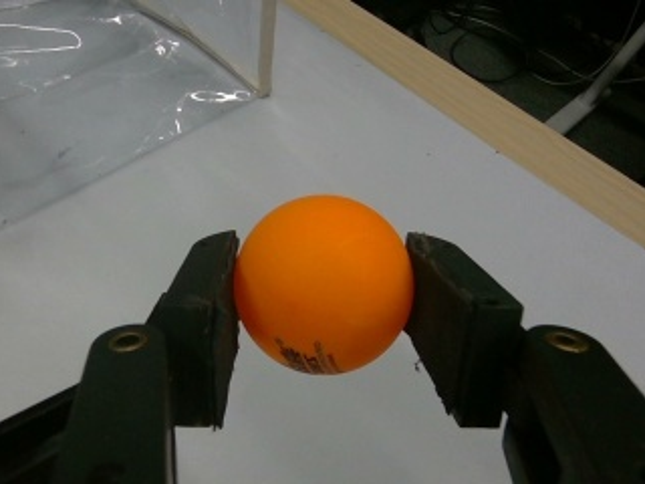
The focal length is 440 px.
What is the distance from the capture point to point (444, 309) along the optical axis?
0.248 ft

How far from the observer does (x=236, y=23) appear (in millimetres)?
405

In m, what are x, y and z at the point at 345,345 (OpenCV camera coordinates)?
(0.004, 0.017, 0.073)

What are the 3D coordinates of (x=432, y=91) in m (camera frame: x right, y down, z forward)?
(0.105, -0.144, 0.430)

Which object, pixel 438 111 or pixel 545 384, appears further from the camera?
pixel 438 111

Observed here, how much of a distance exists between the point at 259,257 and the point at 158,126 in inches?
11.05

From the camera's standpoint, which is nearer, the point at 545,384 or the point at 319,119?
the point at 545,384

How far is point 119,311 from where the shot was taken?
0.783ft

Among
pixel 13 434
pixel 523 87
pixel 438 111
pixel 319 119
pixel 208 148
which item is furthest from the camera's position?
pixel 523 87

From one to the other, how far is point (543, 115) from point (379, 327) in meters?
1.600

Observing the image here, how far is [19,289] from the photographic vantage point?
23.4 cm

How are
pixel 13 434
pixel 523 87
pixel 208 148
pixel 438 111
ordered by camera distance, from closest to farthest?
pixel 13 434 → pixel 208 148 → pixel 438 111 → pixel 523 87

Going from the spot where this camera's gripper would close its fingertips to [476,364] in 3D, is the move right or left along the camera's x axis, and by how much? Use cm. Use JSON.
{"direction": "right", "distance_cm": 2.5}

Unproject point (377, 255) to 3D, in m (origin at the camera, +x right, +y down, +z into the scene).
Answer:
(0.009, 0.002, 0.076)

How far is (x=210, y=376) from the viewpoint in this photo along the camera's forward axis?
0.225ft

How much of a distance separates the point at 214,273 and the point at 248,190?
0.230 m

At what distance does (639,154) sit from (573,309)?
1.422 m

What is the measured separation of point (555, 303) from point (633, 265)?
7.7 centimetres

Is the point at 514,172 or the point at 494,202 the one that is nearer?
the point at 494,202

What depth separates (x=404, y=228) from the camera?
0.306 meters

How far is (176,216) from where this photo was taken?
0.279 metres

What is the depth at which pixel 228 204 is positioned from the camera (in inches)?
11.47

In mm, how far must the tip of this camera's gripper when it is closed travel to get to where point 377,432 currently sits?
152

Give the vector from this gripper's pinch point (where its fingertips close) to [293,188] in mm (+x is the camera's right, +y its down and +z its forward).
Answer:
(-20, -44, 196)

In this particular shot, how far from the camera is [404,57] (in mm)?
455

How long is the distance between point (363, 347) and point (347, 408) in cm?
17.4

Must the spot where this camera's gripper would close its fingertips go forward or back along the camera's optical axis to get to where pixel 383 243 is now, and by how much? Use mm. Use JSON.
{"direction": "back", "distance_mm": 34}
